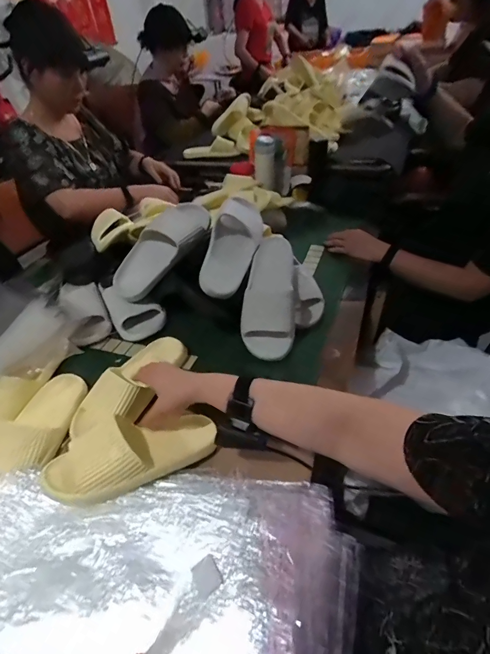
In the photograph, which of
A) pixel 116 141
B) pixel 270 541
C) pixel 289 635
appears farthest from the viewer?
pixel 116 141

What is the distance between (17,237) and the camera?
148.0cm

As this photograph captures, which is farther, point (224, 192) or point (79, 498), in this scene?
point (224, 192)

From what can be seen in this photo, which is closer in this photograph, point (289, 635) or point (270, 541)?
point (289, 635)

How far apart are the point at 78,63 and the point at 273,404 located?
1.22 meters

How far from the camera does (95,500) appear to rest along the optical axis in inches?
19.56

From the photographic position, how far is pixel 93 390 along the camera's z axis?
0.65 m

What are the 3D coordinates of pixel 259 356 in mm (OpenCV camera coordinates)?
(30, 59, 739)

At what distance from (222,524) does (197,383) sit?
19.0 centimetres

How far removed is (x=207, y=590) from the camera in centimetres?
41.7

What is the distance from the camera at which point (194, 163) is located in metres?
1.52

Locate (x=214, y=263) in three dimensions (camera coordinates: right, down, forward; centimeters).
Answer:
(-6.2, -12.9, 73.7)

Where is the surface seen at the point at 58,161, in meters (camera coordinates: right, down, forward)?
(-0.627, -0.556, 1.227)

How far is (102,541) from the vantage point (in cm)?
46.8

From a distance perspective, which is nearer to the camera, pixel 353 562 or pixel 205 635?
pixel 205 635

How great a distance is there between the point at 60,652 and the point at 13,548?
0.14 m

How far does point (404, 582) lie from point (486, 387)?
2.056 ft

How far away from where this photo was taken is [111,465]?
0.51 metres

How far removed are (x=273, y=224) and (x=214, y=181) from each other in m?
0.41

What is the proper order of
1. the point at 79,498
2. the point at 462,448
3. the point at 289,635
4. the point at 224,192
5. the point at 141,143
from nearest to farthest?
the point at 462,448 → the point at 289,635 → the point at 79,498 → the point at 224,192 → the point at 141,143

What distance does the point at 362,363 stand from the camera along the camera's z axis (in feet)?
3.09

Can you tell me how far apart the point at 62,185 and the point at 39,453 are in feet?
3.10

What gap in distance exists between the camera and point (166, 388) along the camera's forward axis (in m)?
0.56
